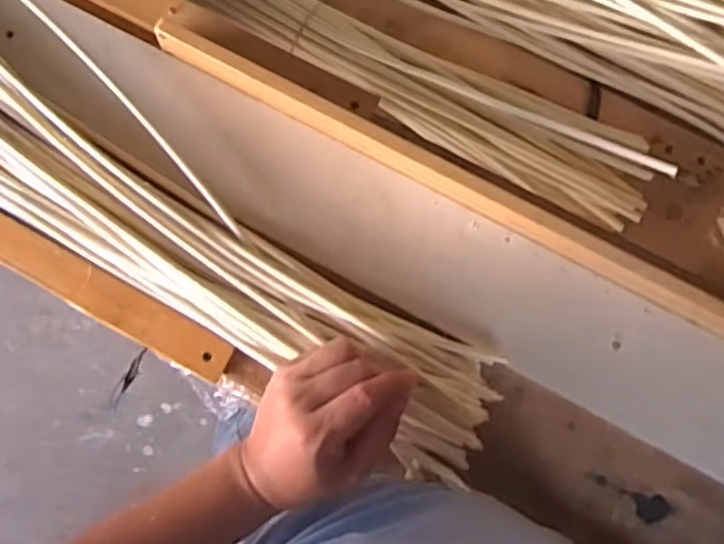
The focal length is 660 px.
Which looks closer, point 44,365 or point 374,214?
point 374,214

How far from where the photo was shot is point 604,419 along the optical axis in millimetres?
579

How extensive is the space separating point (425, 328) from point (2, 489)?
3.927 feet

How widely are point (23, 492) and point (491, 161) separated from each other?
4.075 feet

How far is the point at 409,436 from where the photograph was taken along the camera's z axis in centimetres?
52.9

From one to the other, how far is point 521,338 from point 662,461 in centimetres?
14.0

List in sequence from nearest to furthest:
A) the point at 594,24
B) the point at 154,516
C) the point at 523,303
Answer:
the point at 154,516 → the point at 523,303 → the point at 594,24

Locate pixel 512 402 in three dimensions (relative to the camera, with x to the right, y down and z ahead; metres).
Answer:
(0.112, 0.097, 0.571)

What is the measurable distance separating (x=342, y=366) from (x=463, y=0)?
15.93 inches

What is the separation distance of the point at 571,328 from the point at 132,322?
1.131 ft

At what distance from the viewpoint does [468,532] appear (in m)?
0.44

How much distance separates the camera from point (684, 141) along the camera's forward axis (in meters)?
0.69

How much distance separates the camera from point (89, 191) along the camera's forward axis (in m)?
0.49

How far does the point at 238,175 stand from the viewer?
0.52m

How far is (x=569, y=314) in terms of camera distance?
565 millimetres

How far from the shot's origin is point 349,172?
0.54 m

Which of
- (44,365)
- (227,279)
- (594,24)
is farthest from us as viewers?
(44,365)

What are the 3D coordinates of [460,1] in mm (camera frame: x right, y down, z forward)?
(97, -275, 657)

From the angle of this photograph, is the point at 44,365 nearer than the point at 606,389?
No

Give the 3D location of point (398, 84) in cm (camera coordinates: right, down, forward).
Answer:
(3.2, -18.0, 62.0)

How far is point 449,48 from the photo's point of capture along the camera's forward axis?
67.8 centimetres

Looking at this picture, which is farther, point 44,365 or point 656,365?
point 44,365

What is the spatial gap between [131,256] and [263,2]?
10.91 inches
